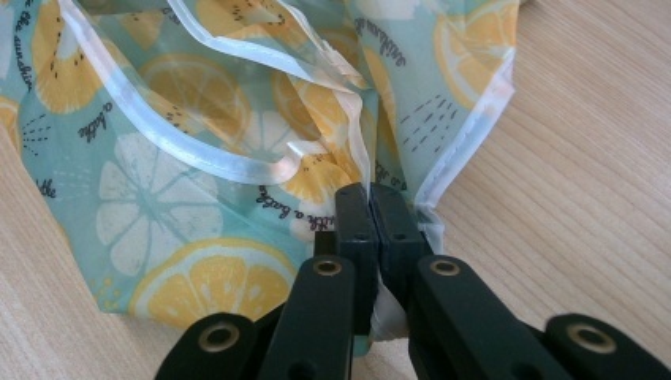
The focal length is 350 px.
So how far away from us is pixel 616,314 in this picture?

12.3 cm

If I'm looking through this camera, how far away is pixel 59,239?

10.3 cm

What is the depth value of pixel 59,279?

11.2 cm

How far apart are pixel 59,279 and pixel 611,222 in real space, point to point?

20.4 cm

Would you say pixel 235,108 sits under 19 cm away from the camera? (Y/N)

Y

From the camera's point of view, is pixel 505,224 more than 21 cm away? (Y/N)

N

